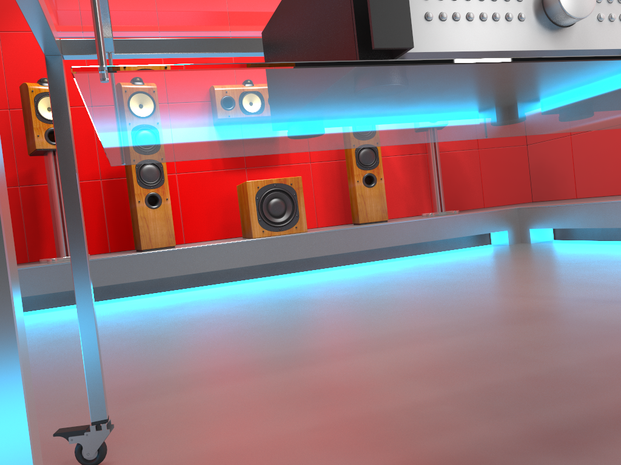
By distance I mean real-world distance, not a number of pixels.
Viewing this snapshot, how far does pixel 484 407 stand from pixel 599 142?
145 inches

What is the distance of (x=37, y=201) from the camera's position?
3523 mm

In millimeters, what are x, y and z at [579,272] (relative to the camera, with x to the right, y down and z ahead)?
(1116, 165, 2231)

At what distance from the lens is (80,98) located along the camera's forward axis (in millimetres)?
3603

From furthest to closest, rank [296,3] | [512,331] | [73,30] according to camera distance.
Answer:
[512,331]
[73,30]
[296,3]

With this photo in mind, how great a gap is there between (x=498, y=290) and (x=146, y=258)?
1.88 meters

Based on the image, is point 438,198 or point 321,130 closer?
point 321,130

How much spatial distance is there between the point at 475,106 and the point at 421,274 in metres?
2.08

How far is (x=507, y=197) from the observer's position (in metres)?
4.63

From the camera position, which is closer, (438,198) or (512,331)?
(512,331)

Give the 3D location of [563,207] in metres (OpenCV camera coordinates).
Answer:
(1.56, -0.16, 3.32)

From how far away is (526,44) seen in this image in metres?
0.51

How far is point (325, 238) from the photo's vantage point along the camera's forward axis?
3.29m

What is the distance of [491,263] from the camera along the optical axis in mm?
2815

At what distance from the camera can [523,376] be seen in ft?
3.46

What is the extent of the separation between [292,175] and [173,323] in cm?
215

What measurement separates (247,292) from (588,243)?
82.4 inches

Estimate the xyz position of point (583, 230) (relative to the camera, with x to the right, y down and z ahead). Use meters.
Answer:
(1.75, -0.01, 3.45)

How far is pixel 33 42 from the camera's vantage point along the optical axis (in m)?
3.52

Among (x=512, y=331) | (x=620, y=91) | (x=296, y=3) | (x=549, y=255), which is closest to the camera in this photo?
(x=296, y=3)

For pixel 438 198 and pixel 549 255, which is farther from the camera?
pixel 438 198

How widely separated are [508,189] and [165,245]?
9.75 ft

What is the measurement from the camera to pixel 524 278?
2216 mm
